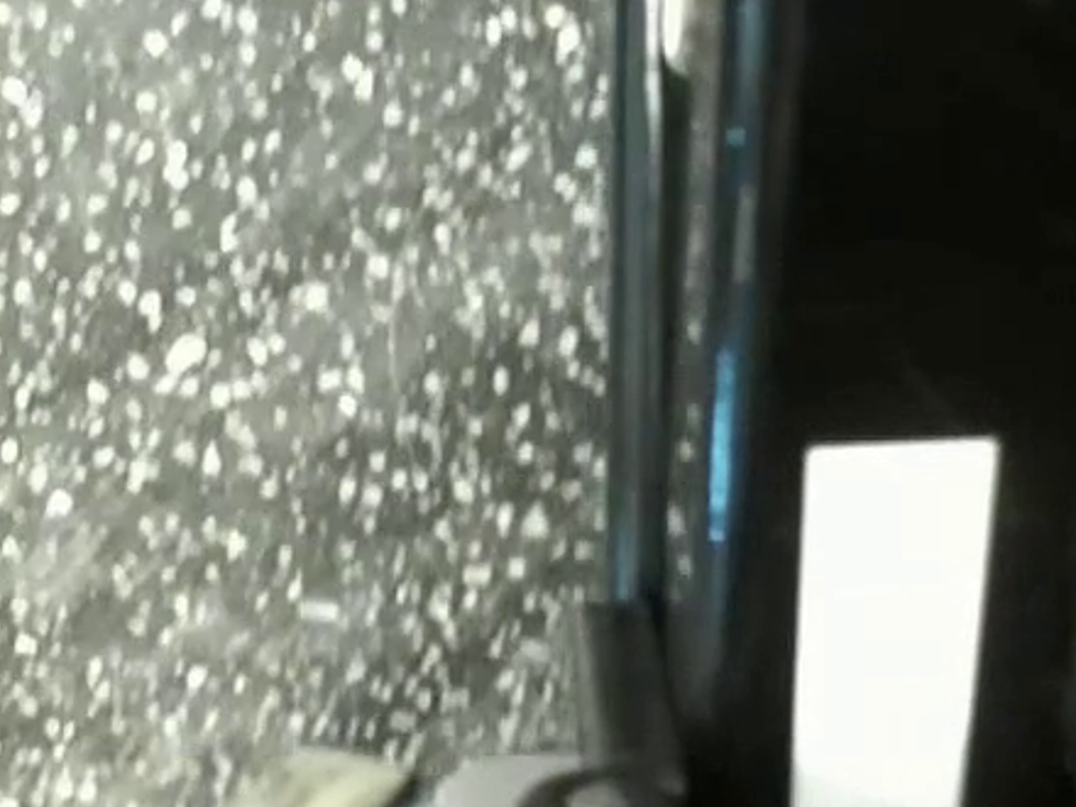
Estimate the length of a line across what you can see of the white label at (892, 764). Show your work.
Physical span ≈ 1.3 cm
Edges: (792, 759), (970, 769)
Apparent span = √((970 - 792)² + (769 - 759)²) = 178 px
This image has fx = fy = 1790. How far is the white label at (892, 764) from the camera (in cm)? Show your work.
Depth = focal length · physical span / apparent span = 1790 · 1.3 / 178 = 13.1 cm
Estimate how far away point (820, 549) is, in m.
0.126
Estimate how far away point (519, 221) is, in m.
0.212
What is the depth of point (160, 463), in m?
0.223
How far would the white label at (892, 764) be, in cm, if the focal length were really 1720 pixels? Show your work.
Depth = focal length · physical span / apparent span = 1720 · 1.3 / 178 = 12.6 cm
